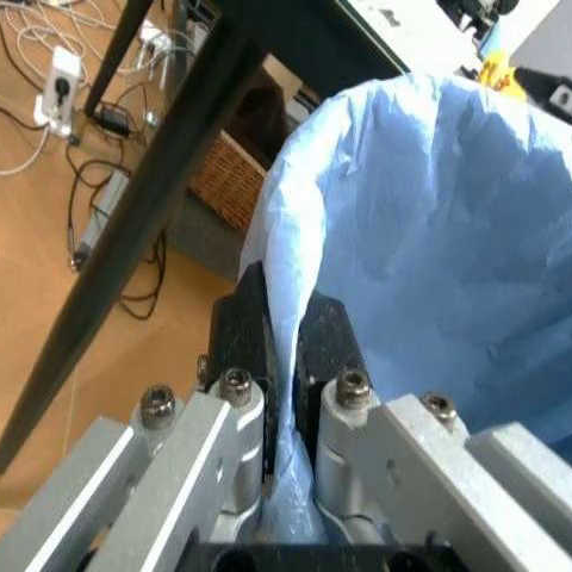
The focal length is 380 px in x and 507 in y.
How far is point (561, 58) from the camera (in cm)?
174.0
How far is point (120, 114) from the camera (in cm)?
126.4
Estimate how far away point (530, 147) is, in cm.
16.5
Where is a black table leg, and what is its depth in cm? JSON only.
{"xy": [231, 58], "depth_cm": 28.9}
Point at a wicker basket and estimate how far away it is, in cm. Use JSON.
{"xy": [228, 179], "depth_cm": 110.8}
